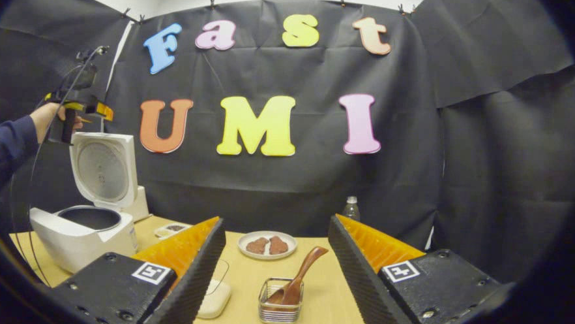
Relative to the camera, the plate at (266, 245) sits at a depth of 70.1 cm.
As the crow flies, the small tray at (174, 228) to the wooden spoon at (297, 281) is 62.7 cm.
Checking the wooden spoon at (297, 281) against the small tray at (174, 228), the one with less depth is the wooden spoon.
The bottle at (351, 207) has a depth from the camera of 64.1 cm.
